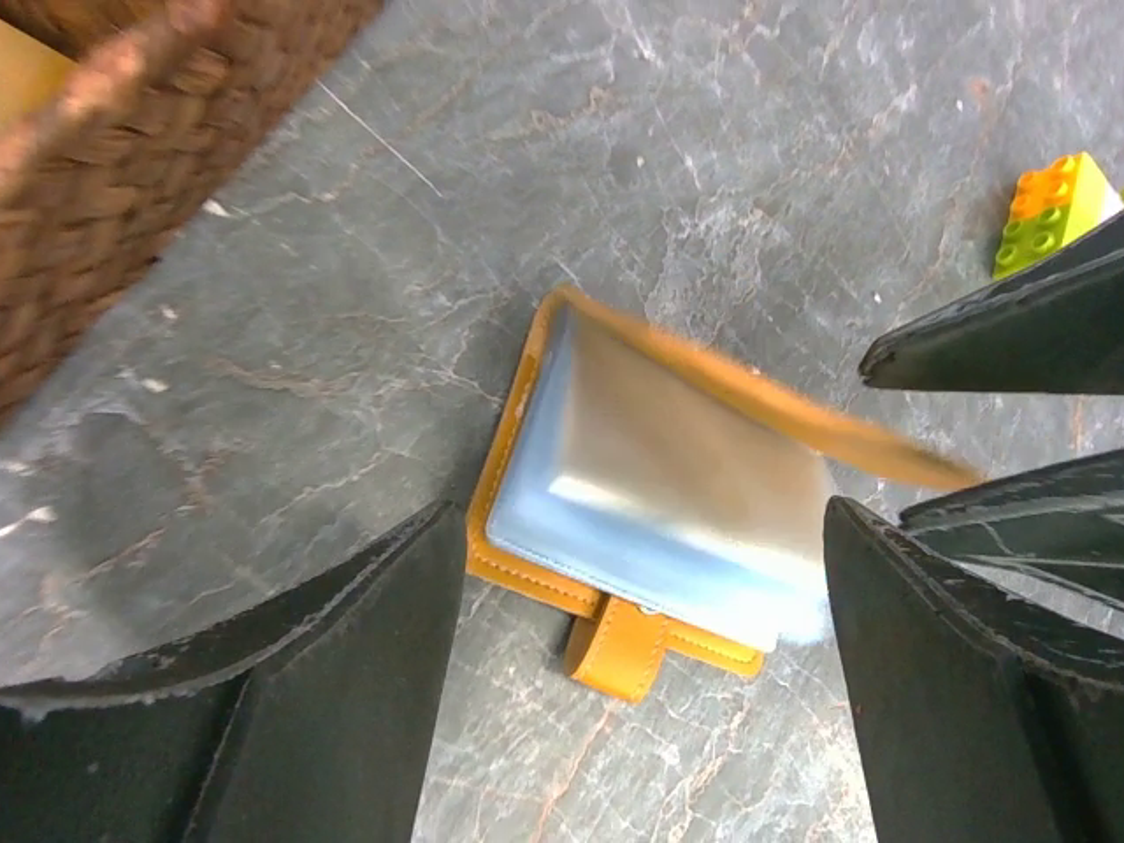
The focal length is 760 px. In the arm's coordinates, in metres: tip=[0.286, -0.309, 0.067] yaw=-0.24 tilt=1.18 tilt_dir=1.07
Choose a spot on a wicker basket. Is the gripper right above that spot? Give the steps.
Wicker basket: at (43, 229)
Spot straight below the gripper: (589, 527)
Gap right in the picture: about -0.098 m
Gap up in the picture: about 0.035 m
Picture right, in the arm's axes = (cos(yaw), sin(yaw)) = (cos(-0.24), sin(-0.24)) = (0.971, -0.238)
Picture up, in the arm's axes = (-sin(yaw), cos(yaw)) = (0.238, 0.971)
Move = gap right * picture right + gap up * picture up = -0.098 * (0.971, -0.238) + 0.035 * (0.238, 0.971) = (-0.087, 0.057) m
Goal = tip + move = (0.286, -0.309) + (-0.087, 0.057) = (0.199, -0.252) m
Distance to move = sqrt((-0.087)^2 + 0.057^2) = 0.104 m
Lined up (within 0.02 m)? 0.104 >= 0.02, so no
